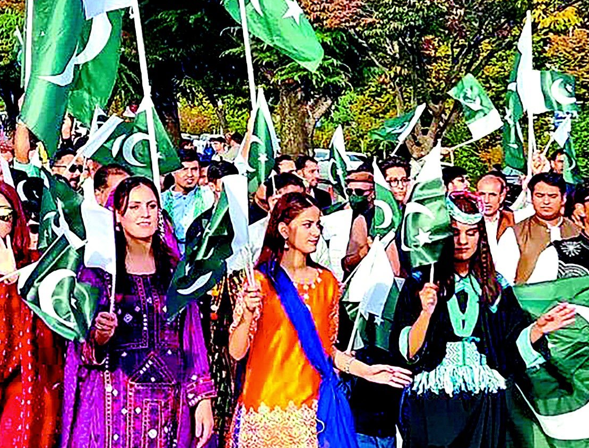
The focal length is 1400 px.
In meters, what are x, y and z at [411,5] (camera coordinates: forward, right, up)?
(24.77, 2.07, 3.87)

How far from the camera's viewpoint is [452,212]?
18.8 feet

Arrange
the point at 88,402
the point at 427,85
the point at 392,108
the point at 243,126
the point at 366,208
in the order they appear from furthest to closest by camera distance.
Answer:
the point at 243,126 → the point at 392,108 → the point at 427,85 → the point at 366,208 → the point at 88,402

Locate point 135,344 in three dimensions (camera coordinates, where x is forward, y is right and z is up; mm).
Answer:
(5404, -618, -468)

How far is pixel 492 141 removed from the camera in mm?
31879

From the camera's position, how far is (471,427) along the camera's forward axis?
5685 millimetres

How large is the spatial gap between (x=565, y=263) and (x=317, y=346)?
2.14 metres

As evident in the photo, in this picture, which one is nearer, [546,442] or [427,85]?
[546,442]

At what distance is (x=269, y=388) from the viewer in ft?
18.3

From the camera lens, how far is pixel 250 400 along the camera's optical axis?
5576 millimetres

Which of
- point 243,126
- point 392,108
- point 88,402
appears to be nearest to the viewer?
point 88,402

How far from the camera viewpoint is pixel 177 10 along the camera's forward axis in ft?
93.5

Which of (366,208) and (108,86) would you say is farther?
(366,208)

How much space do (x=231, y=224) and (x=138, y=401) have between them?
77 cm

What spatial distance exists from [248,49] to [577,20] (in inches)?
527

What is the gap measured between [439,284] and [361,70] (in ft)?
77.5

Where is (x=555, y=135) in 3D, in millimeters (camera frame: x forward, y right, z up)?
(13886, 2569, 878)

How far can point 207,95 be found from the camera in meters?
33.6

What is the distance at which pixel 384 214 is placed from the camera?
25.9 feet

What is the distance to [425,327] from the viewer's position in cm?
567

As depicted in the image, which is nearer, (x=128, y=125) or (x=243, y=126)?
(x=128, y=125)

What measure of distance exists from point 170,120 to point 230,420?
26.3 m

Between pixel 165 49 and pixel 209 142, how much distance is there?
159 inches
